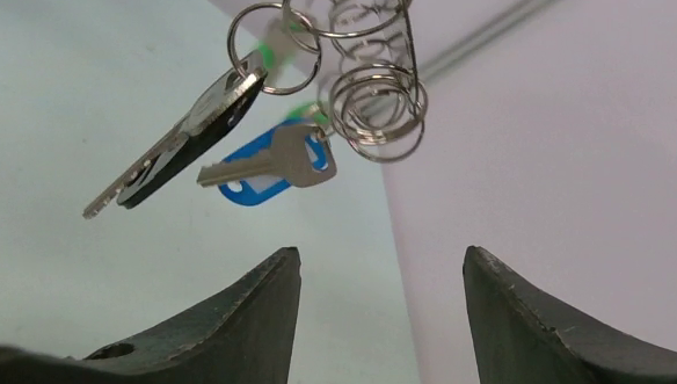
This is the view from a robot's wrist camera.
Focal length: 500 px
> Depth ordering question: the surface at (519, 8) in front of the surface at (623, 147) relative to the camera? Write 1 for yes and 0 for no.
0
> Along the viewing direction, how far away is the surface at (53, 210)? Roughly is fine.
Approx. 42 centimetres.
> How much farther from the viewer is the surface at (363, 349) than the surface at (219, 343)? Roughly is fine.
Approx. 56 centimetres.
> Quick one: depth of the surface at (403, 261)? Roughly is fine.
Approx. 82 centimetres.
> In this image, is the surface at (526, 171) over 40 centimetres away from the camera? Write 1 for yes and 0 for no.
1
